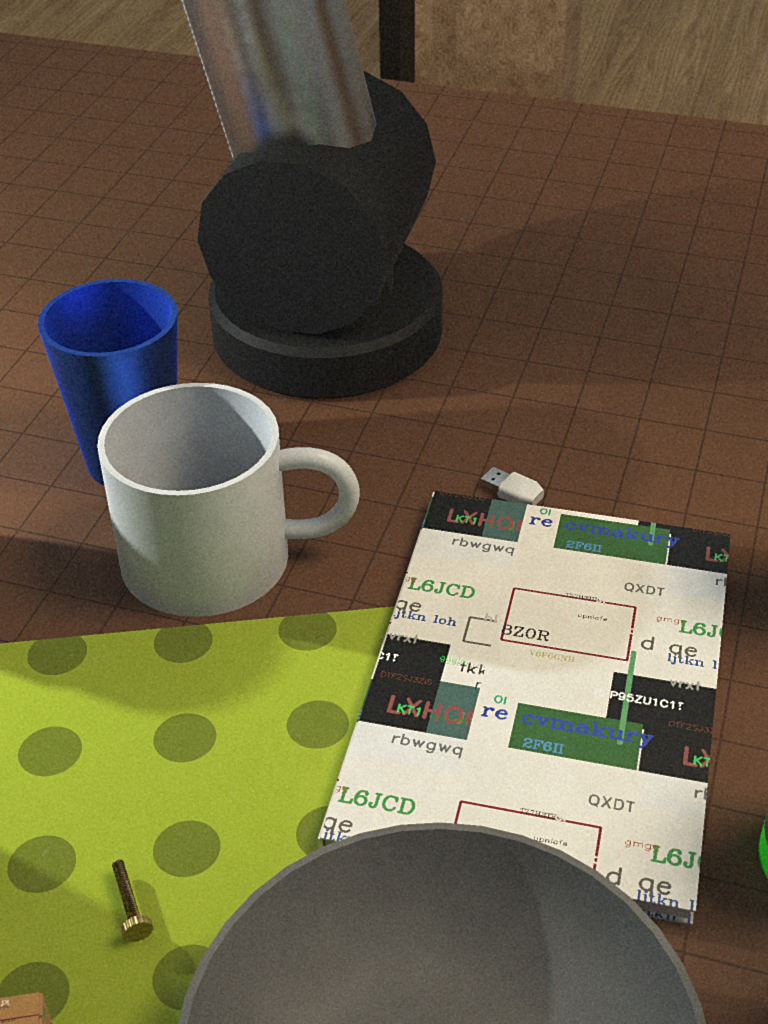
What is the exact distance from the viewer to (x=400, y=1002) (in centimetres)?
52.7

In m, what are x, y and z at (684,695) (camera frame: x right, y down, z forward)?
(0.132, 0.081, 0.629)

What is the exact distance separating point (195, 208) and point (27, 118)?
198 mm

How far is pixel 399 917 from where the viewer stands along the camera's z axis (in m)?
0.54

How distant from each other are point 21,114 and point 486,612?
63.3cm

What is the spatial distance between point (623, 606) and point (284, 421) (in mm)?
230

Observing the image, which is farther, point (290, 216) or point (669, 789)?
point (290, 216)

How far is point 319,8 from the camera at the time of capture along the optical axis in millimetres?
709

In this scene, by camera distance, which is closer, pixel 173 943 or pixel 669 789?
pixel 173 943

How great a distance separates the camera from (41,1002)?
1.644 ft

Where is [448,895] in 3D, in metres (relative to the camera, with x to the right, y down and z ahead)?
(0.024, 0.145, 0.543)

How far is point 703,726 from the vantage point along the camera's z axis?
61.6cm

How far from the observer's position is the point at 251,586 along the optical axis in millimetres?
684

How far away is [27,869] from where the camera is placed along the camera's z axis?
1.897 feet

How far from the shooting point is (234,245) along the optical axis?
767 millimetres

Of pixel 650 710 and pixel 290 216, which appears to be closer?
pixel 650 710

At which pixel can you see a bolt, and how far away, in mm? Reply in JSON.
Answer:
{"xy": [135, 920], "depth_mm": 546}

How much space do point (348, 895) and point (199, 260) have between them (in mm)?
505

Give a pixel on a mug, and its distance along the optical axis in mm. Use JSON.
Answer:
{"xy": [217, 524], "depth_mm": 649}
